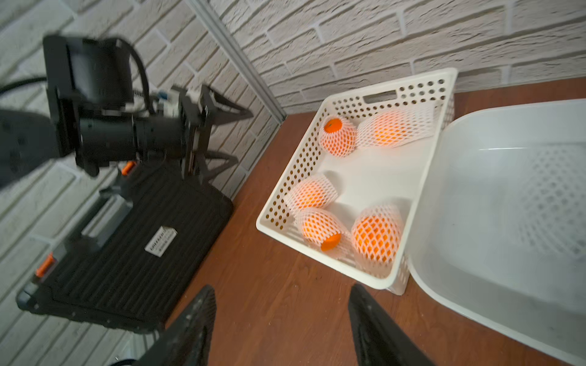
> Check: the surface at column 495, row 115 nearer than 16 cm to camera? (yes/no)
no
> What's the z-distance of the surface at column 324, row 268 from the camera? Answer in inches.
Depth: 13.9 in.
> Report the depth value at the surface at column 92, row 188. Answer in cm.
Somewhere near 50.0 cm.
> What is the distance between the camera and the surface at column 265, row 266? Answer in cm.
I'd say 43.2 cm.
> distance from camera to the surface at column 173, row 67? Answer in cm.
Roughly 57.1 cm from the viewpoint.
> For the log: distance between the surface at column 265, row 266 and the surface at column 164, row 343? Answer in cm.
roughly 38.8 cm
